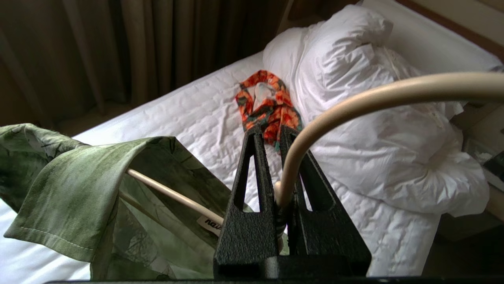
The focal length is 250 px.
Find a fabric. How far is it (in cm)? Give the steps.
Pixel: (268, 111)
Endpoints: (242, 123), (290, 100)
Size in the image = √((290 − 242)² + (123 − 100)²) = 53 px
Physical size ≈ 22.5 cm
Depth = focal length × physical size ÷ size in the image = 250 × 22.5 ÷ 53 = 106.1 cm
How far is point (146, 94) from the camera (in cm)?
169.9
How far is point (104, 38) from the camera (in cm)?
152.8
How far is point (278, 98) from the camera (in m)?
1.059
